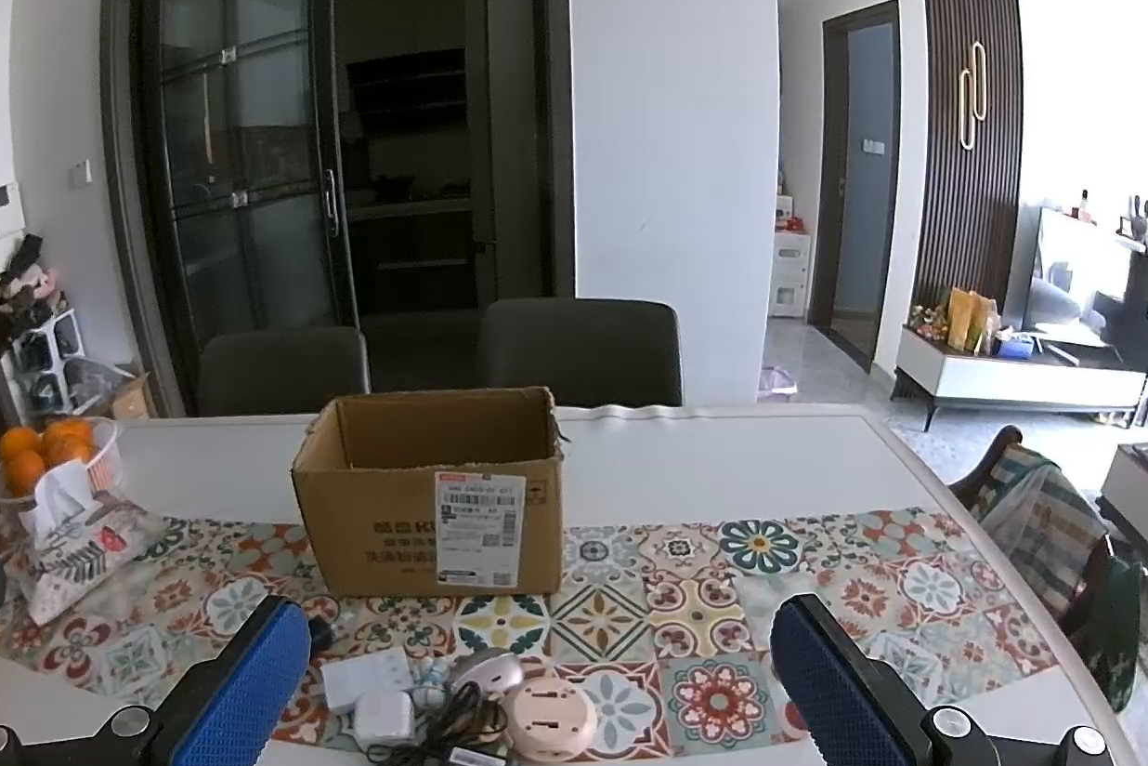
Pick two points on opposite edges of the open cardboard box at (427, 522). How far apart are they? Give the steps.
Actual size: about 21.1 cm
Edge pixels: (424, 393), (429, 595)
Size in the image = sqrt((429 - 424)^2 + (595 - 393)^2) = 202 px
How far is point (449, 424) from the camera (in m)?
0.610
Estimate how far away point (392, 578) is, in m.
0.528
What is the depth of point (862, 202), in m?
3.182
